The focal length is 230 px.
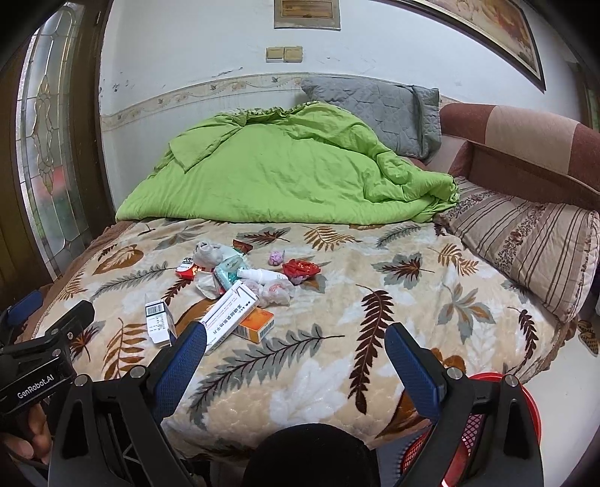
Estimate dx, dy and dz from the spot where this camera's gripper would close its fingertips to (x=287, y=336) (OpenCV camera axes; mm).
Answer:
(-14, 74, 187)

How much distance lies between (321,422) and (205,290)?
28.7 centimetres

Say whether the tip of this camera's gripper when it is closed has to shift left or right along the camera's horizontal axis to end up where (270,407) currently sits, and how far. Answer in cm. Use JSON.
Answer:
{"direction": "left", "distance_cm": 3.2}

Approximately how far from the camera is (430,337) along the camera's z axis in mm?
295

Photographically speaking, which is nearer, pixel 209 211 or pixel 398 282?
pixel 398 282

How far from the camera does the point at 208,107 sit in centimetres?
84.7

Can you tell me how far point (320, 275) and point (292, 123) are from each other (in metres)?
0.715

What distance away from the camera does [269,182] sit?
0.715 metres

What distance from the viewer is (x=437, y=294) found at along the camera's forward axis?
0.379 meters

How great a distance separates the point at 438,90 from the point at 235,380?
1.136 metres

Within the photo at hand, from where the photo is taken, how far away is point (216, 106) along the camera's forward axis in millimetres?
850

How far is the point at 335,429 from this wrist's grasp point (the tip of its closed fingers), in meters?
0.161

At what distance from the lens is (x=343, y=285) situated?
41.8cm

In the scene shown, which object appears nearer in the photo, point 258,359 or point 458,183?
point 258,359

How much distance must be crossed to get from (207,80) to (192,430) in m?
1.227

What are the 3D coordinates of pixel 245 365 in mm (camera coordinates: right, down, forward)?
(-66, 138, 273)

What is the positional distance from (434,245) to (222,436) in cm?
62.9

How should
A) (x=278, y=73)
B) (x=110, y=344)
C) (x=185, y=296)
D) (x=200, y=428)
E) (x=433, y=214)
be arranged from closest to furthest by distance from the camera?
1. (x=200, y=428)
2. (x=110, y=344)
3. (x=185, y=296)
4. (x=433, y=214)
5. (x=278, y=73)

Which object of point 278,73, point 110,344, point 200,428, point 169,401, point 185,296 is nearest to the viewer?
point 169,401

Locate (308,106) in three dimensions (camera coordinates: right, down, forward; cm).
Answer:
(4.9, -61.8, 78.7)

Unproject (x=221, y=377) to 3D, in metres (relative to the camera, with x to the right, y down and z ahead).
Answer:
(-0.096, 0.151, 0.257)

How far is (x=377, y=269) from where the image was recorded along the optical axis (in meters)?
0.464

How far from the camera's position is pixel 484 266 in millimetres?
452

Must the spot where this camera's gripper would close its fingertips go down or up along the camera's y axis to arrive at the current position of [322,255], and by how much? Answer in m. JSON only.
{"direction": "up", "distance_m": 0.045}

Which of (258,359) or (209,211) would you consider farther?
(209,211)

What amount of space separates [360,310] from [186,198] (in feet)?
2.034

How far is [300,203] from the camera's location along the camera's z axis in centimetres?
69.5
